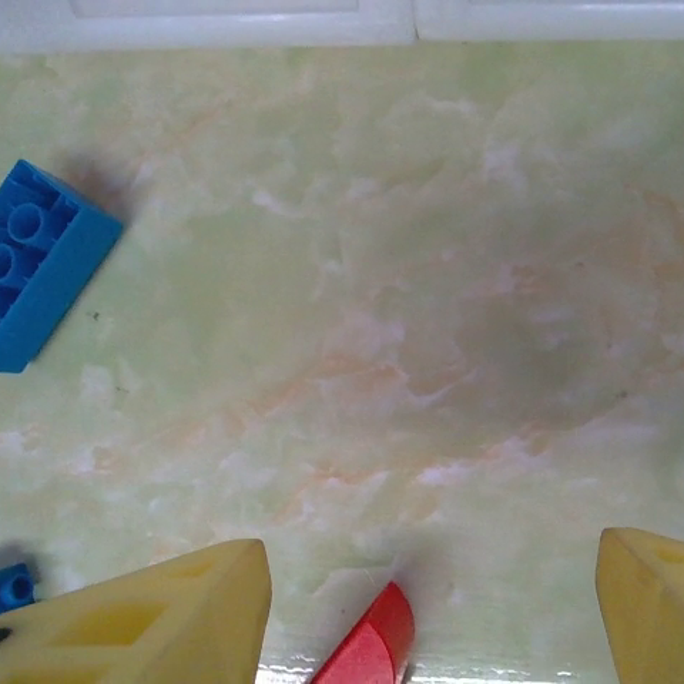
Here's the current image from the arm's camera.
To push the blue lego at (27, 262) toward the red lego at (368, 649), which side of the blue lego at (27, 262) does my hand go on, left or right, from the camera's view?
Left.
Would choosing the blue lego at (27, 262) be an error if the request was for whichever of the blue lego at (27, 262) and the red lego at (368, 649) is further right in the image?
Yes.
